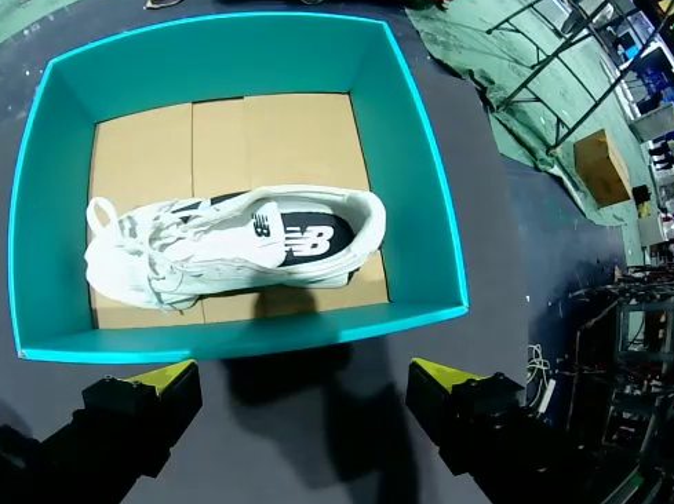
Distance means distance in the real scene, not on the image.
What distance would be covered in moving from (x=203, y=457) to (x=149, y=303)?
19.9 centimetres

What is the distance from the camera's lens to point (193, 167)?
29.9 centimetres

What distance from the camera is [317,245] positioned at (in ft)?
0.914

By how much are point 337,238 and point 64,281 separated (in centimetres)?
28.9

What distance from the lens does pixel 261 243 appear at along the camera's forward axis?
0.223 meters

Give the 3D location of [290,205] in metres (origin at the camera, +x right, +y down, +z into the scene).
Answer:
(-0.041, -0.041, 0.256)

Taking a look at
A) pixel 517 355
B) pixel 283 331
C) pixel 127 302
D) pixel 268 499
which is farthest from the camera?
pixel 517 355

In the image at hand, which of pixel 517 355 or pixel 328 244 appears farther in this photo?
pixel 517 355

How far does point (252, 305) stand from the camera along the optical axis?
296 millimetres

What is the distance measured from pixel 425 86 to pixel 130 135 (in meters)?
0.458

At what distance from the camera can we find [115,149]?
0.896 feet

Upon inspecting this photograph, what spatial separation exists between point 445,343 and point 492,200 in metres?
0.240

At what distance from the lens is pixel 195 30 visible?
0.200 meters

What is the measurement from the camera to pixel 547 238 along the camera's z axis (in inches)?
61.06

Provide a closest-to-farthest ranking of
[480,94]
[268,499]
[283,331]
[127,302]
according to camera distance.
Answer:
[283,331] < [127,302] < [268,499] < [480,94]

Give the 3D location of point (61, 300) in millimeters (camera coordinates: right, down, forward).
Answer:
(-265, 46, 186)

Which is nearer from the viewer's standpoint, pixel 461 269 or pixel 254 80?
pixel 461 269

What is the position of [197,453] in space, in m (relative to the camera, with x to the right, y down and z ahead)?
(-0.158, 0.241, 0.257)

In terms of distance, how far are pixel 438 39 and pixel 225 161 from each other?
6.757 feet

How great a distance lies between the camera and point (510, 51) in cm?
189.4

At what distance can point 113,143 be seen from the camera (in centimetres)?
27.3

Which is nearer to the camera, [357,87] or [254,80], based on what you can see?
[254,80]

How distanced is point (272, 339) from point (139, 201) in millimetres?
237
